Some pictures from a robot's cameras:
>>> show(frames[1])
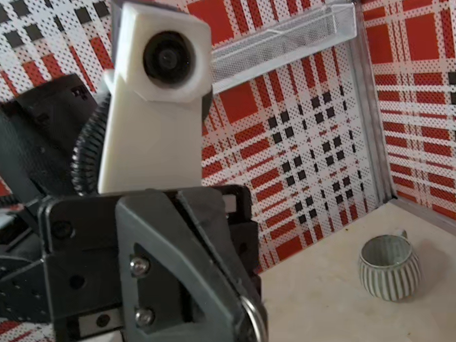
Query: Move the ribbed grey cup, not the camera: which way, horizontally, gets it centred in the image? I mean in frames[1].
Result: Left
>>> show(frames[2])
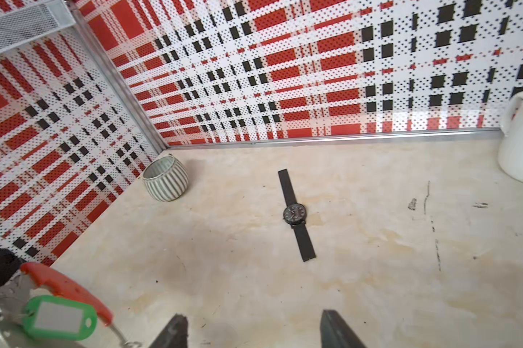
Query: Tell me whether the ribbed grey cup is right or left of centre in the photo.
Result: Left
